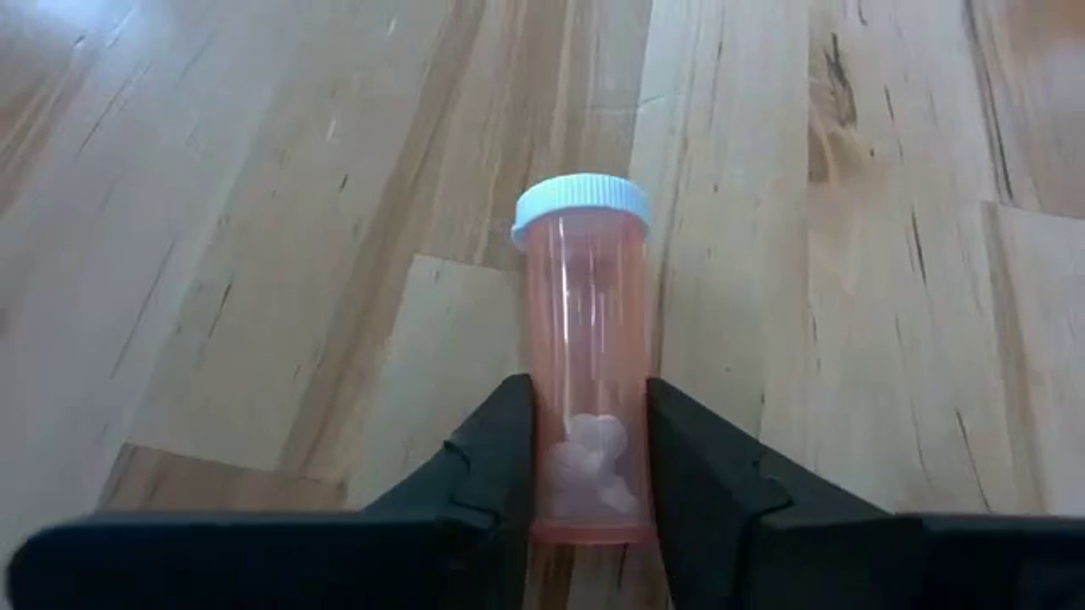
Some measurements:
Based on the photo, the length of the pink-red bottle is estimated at 6.1 centimeters.
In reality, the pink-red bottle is 2.1 centimeters wide.
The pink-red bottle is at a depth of 9.2 centimeters.
